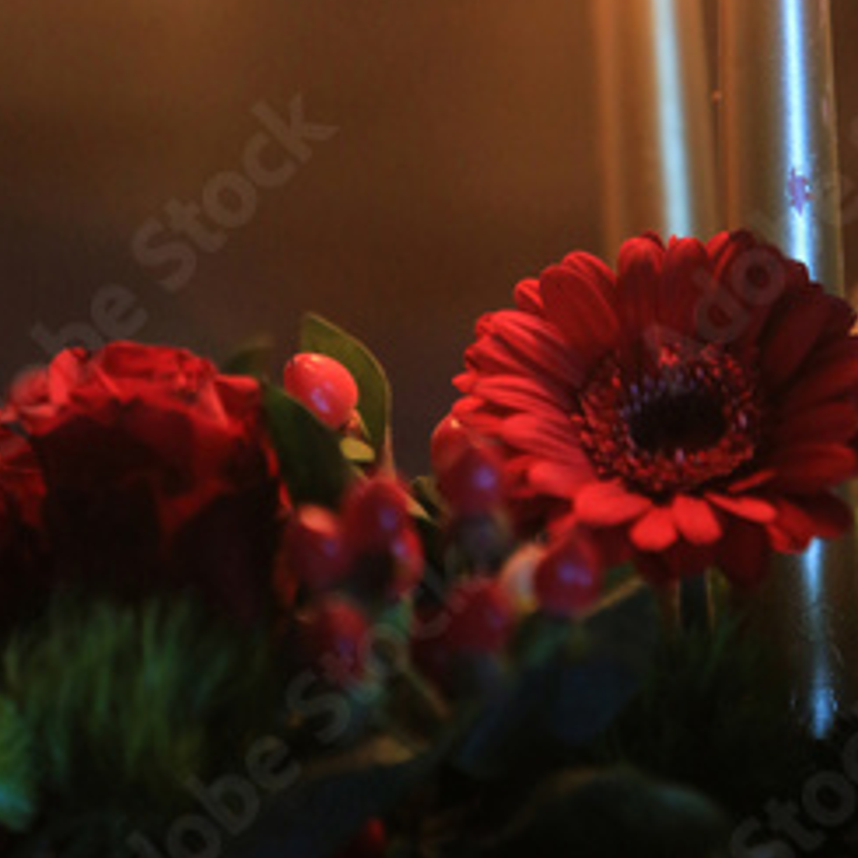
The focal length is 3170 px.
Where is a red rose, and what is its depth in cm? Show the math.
Pixel: (152, 474)
Edge pixels: (50, 365), (264, 604)
Size in pixels = √((264 - 50)² + (604 - 365)²) = 321 px
True size ≈ 6.3 cm
Depth = focal length × true size / size in pixels = 3170 × 6.3 / 321 = 62.2 cm
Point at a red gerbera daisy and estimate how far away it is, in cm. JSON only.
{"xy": [681, 404], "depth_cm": 65.7}
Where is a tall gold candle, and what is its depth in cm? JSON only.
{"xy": [779, 5], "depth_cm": 67.4}
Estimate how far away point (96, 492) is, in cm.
62.6
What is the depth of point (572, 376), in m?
0.670
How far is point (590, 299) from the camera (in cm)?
67.4
